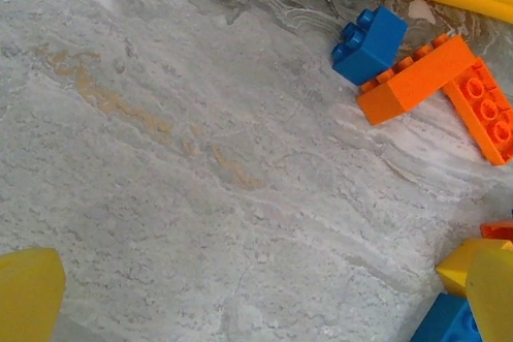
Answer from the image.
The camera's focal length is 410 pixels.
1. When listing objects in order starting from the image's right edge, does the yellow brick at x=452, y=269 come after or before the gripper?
before
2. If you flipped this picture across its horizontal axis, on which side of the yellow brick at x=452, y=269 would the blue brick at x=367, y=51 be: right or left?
left
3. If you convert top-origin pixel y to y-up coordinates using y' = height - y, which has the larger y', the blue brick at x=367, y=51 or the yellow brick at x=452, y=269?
the blue brick
